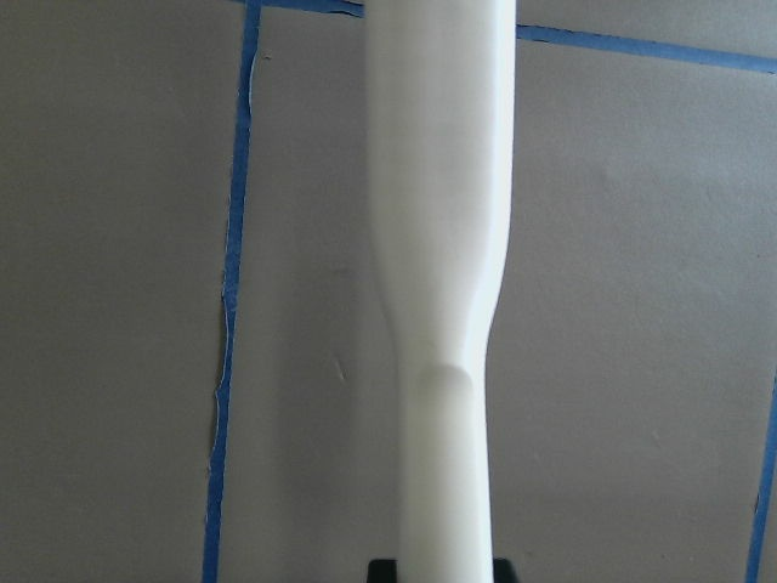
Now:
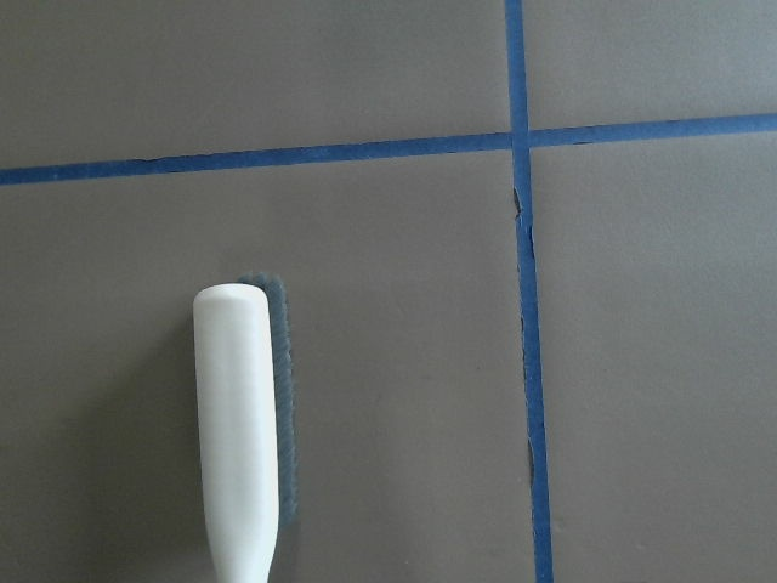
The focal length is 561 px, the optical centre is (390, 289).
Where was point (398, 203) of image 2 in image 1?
[723, 107]
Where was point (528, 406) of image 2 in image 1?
out of view
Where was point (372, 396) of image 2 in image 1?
[673, 267]
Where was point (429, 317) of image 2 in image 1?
[729, 208]
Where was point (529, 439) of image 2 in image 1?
out of view
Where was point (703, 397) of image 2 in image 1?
out of view
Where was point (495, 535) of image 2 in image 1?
[746, 389]
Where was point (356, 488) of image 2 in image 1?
[647, 342]
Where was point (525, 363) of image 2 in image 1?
out of view
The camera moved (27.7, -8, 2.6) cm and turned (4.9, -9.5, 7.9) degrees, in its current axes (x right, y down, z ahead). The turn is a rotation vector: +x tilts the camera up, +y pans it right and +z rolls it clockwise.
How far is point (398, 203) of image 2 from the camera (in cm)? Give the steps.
Same point in image 1: (723, 107)
Lens distortion: small
Corrected for the turn = (723, 107) rotated by (-4.9, 9.5, -7.9) degrees = (822, 86)
Shift in x = 822 - 398 = 424 px
Pixels from centre = 822 - 390 = 432 px
Depth = (focal length * move right - pixels from centre * move ahead) / shift = (561 * 27.7 - 432 * 2.6) / 424 = (15539.7 - 1123.2) / 424 = 14416.5 / 424 = 34.0 cm
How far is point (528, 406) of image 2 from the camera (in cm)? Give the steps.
Same point in image 1: out of view, so can't triangulate
Estimated depth ≈ 33.4 cm
